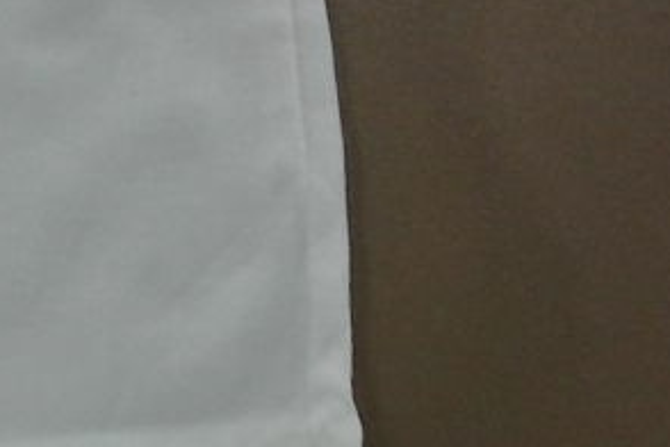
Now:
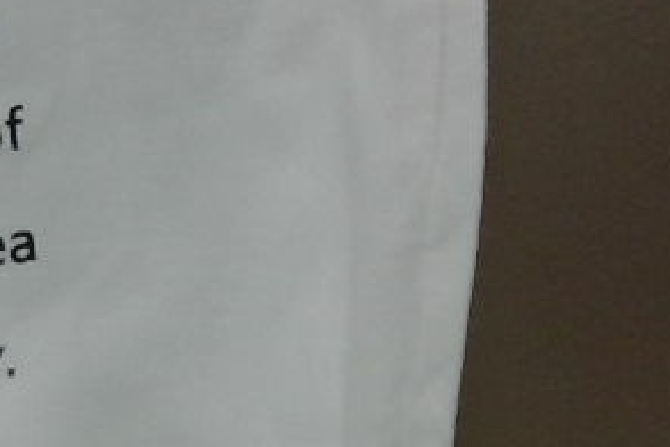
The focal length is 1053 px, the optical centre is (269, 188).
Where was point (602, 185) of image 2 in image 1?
[374, 188]
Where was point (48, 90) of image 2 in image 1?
out of view
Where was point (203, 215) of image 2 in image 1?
out of view
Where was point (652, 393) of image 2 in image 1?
[414, 420]
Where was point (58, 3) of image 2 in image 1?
out of view
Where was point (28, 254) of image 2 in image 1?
out of view
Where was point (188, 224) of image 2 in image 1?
out of view
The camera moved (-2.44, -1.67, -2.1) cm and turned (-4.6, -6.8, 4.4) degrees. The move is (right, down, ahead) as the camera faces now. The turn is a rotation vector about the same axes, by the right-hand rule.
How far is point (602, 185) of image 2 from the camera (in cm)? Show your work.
Match in image 1: (374, 188)
Lens distortion: small
With the camera's turn undone = (374, 188) rotated by (4.6, 6.8, -4.4) degrees = (499, 89)
Disparity in x = 499 - 602 = -103 px
Pixels from centre = 499 - 269 = 230 px
Depth = (focal length × move right - pixels from centre × move ahead) / disparity = (1053 × (-2.44) - 230 × (-2.1)) / (-103) = (-2569.32 - (-483)) / (-103) = -2086.32 / (-103) = 20.3 cm
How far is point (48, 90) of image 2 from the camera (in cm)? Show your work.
Match in image 1: out of view, so can't triangulate
Depth by eye ≈ 21.0 cm
